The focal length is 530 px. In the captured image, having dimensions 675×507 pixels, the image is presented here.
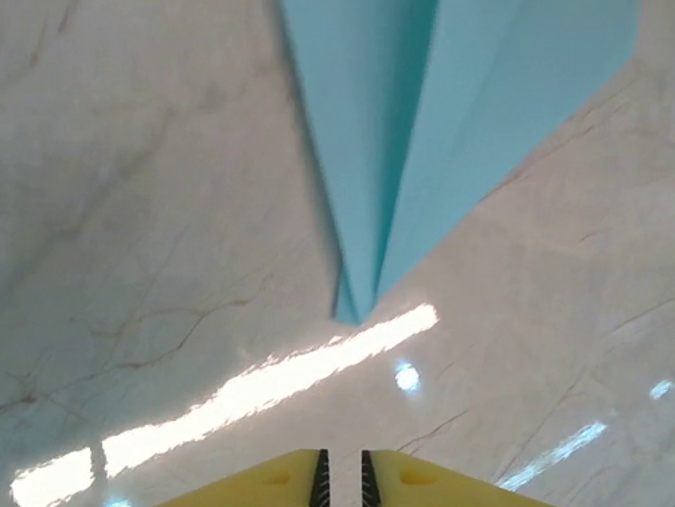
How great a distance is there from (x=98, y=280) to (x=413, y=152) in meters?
0.087

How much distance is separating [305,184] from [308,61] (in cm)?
3.0

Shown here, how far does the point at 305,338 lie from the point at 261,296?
0.67 inches

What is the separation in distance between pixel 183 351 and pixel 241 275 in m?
0.023

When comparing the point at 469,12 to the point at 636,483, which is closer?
the point at 469,12

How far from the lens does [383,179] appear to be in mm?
144

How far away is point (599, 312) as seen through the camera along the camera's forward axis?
0.186 metres

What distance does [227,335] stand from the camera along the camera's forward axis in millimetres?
130

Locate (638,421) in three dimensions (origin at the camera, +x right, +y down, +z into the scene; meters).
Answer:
(0.118, 0.066, 0.203)

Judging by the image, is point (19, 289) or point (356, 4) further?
point (356, 4)

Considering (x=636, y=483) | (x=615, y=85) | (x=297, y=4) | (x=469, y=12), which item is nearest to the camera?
(x=297, y=4)

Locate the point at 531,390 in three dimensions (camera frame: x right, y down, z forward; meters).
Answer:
(0.066, 0.047, 0.176)

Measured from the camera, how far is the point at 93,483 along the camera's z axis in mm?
119

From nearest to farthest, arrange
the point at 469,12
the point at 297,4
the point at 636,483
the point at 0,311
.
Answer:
1. the point at 0,311
2. the point at 297,4
3. the point at 469,12
4. the point at 636,483

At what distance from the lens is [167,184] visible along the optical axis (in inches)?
4.74

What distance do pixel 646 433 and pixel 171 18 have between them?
22.1 centimetres

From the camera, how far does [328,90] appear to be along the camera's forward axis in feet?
0.442

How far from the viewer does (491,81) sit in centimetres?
15.6

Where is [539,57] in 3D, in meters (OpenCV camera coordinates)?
(0.062, -0.060, 0.163)

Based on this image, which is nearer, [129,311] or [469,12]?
[129,311]

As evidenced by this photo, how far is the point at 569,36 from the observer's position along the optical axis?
0.549 feet

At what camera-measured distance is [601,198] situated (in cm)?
18.1

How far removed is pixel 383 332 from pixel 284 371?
0.031 m
